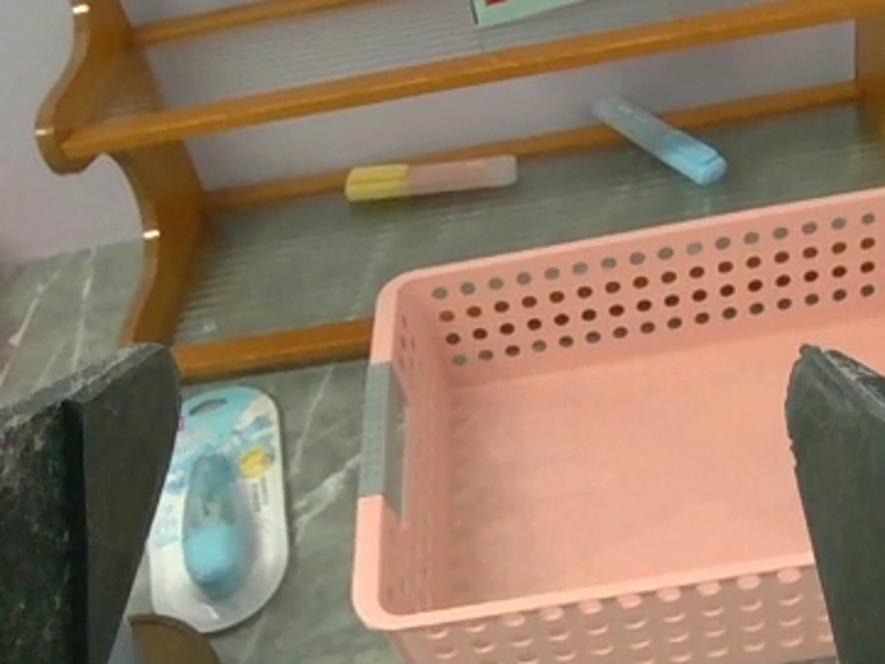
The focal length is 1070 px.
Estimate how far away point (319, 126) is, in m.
0.74
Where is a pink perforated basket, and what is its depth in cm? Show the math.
Position in the image: (582, 540)
Edges: (694, 221), (772, 662)
Apparent size = √((772 - 694)² + (662 - 221)²) = 448 px
True size ≈ 21.5 cm
Distance from the camera = focal length × true size / apparent size = 1070 × 21.5 / 448 = 51.4 cm
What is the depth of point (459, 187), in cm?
71.5
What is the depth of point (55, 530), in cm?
11.2
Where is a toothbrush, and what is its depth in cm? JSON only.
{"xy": [677, 148], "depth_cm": 68.3}
